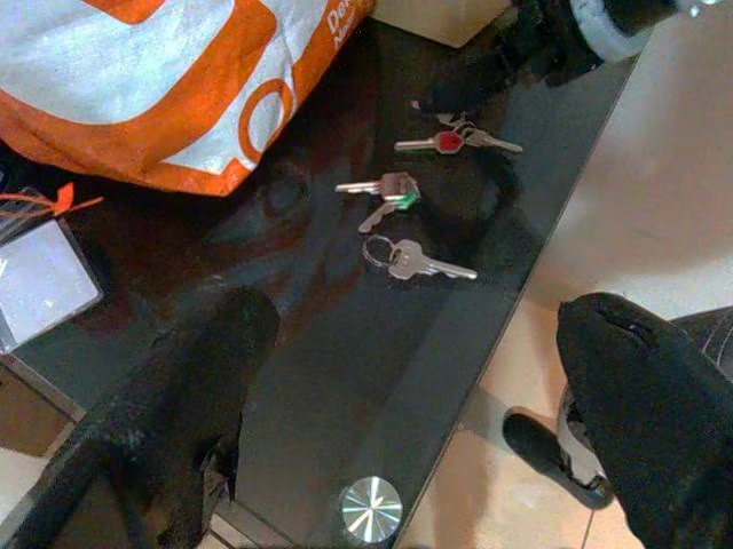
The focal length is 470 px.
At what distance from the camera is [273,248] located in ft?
1.007

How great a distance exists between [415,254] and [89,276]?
20.5cm

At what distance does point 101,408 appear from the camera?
61mm

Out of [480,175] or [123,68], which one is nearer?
[123,68]

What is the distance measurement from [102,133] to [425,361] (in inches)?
8.87

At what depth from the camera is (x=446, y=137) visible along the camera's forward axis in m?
0.346

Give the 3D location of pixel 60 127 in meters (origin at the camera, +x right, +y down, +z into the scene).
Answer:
(-0.175, -0.084, 0.259)

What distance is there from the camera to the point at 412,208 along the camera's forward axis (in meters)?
0.318

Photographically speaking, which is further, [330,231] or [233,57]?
[330,231]

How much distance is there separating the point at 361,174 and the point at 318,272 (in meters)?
0.087

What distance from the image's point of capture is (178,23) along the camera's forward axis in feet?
0.768

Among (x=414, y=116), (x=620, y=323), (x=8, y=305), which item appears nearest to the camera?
(x=620, y=323)

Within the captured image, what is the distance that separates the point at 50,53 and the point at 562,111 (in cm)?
33.8

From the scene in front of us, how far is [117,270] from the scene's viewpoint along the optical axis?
30.0 centimetres

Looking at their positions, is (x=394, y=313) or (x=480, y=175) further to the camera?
(x=480, y=175)

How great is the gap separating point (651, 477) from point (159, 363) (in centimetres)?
7.5

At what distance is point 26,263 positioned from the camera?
0.937 ft

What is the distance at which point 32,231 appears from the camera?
29.6 cm

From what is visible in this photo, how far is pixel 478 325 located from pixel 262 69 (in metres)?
0.208

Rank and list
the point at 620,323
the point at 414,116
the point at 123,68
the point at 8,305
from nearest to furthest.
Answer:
the point at 620,323 → the point at 123,68 → the point at 8,305 → the point at 414,116

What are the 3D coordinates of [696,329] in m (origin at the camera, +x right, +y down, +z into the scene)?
(0.247, 0.041, 0.346)

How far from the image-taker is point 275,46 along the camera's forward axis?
29.1cm

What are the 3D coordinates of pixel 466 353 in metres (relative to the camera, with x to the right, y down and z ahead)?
(0.056, 0.045, 0.268)
